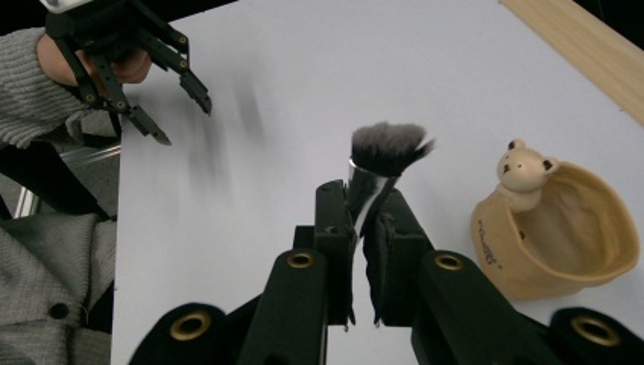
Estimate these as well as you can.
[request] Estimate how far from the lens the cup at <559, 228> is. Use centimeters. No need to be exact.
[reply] About 24 cm.
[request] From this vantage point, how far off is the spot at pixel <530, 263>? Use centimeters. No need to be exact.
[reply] The camera is 18 cm from the spot at pixel <530, 263>.
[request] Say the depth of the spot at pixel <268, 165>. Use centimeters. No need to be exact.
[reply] That's 33 cm.
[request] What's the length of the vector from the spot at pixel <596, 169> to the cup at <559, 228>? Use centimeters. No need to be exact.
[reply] It's about 9 cm.
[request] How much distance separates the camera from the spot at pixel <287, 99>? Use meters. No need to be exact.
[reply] About 0.38 m.
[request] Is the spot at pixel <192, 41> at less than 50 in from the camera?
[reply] yes
